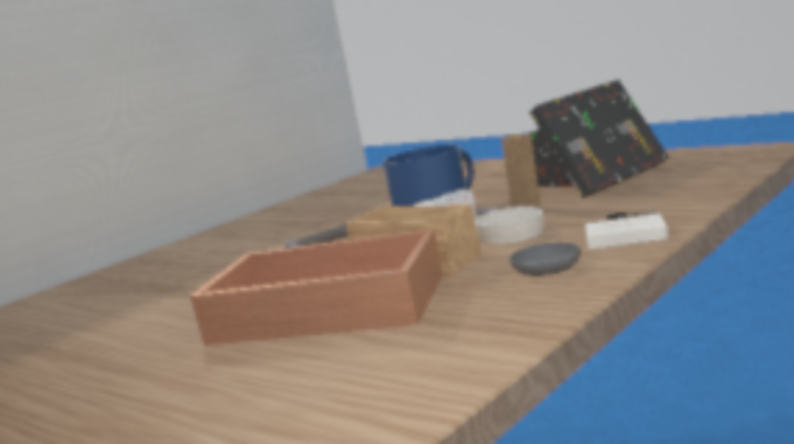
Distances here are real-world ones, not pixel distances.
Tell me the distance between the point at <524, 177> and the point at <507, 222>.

6.3 cm.

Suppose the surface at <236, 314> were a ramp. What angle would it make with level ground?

90°.

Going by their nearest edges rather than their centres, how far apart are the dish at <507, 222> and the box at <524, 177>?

4.6 cm.

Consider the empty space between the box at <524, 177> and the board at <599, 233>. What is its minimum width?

13.3 cm.

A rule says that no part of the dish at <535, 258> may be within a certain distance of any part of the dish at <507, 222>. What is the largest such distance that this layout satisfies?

6.2 cm.

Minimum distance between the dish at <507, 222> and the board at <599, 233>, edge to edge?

5.0 cm.

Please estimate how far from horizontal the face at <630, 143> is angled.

59°.

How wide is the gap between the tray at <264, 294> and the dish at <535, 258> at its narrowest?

6.2 cm.

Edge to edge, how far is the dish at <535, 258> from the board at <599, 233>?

2.3 cm.

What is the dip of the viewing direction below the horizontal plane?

13°.

